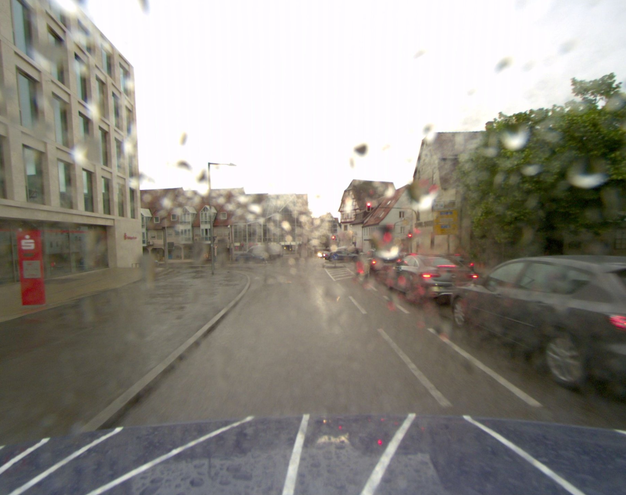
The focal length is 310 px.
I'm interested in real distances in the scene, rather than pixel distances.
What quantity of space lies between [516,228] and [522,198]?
160 cm

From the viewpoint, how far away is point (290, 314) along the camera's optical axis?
8.35 meters

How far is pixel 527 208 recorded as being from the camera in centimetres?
1664

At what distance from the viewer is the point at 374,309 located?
8.59 metres

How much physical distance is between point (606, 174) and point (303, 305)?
15.3 meters

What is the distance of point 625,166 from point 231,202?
169 feet

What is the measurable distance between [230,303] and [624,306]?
29.4ft

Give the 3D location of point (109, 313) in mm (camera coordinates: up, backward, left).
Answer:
(-1860, -8569, 5708)

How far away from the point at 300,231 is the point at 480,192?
41.1m

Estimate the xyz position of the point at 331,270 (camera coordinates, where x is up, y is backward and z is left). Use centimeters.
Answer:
(-184, -2426, -139)

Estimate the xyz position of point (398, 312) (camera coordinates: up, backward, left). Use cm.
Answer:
(-171, -820, -224)

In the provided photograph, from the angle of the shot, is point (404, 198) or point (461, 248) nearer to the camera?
point (461, 248)

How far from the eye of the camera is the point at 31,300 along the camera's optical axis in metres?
10.8

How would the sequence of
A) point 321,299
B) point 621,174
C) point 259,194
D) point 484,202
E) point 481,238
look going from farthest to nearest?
point 259,194 → point 481,238 → point 484,202 → point 621,174 → point 321,299

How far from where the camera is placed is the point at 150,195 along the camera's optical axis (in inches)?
2442

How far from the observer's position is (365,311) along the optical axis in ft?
27.1

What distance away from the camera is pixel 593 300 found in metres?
3.25

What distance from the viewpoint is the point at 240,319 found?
26.1 feet

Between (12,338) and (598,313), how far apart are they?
9.38 metres

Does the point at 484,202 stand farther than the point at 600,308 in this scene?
Yes

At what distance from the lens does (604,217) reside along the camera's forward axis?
16.4 metres

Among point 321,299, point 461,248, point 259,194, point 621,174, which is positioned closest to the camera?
point 321,299

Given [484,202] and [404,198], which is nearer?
[484,202]
